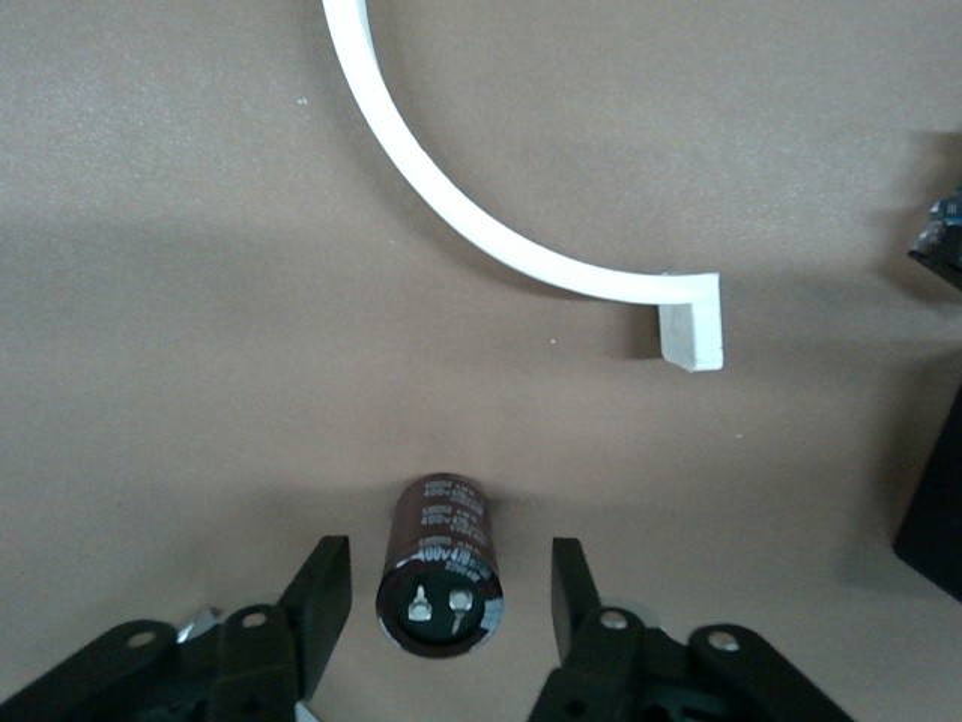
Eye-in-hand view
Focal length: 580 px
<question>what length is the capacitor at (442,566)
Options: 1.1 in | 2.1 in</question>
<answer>2.1 in</answer>
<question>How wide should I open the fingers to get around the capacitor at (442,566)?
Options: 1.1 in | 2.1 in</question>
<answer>1.1 in</answer>
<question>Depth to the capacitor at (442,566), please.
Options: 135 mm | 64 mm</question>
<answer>135 mm</answer>
